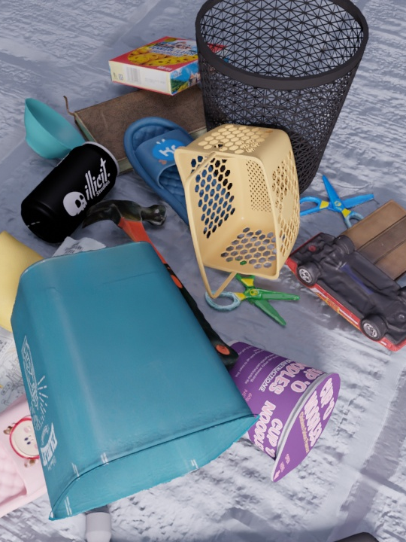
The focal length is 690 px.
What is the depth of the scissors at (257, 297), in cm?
91.2
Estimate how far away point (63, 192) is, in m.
0.944
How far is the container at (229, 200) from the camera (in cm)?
87.1
